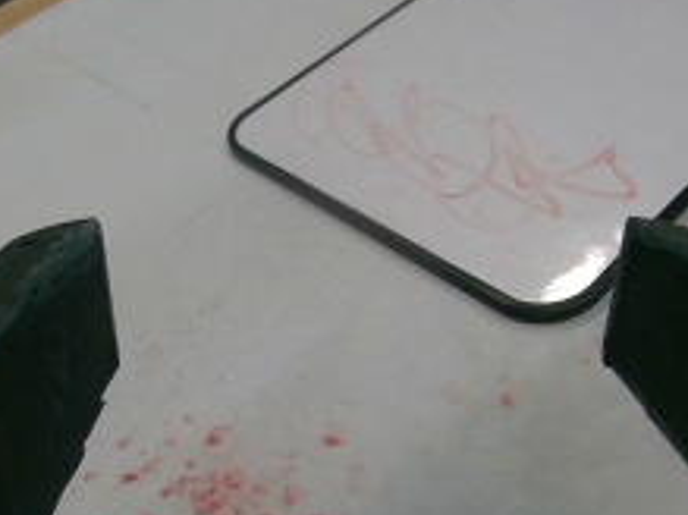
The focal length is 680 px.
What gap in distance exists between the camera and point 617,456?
15.7 cm

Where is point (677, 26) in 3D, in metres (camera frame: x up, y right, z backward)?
(0.086, 0.124, -0.263)

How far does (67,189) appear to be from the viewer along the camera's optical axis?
0.905ft

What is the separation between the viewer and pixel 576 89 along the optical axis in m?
0.248

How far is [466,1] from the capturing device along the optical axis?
30.7 centimetres

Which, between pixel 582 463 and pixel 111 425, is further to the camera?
pixel 111 425

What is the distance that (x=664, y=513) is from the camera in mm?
147

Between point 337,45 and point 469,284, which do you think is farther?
point 337,45

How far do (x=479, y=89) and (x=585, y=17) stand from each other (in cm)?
6.0

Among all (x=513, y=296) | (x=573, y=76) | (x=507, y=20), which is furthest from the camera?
(x=507, y=20)

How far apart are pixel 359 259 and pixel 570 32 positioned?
0.134 m

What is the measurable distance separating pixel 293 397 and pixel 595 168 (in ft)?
0.390

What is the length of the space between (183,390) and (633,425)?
12.0 cm

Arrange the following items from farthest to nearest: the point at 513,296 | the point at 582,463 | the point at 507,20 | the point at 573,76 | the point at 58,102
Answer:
the point at 58,102, the point at 507,20, the point at 573,76, the point at 513,296, the point at 582,463

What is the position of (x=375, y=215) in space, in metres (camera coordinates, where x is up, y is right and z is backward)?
(0.013, 0.010, -0.224)

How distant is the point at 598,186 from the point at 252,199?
11.6 cm

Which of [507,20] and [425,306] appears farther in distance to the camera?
[507,20]

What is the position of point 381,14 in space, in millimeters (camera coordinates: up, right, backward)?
(111, 17, -323)

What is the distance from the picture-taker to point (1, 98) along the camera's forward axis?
0.342 meters

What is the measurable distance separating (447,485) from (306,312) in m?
0.069

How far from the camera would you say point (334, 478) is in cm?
16.7

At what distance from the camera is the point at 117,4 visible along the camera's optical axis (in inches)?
15.46

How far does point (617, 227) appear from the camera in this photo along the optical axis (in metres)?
0.200
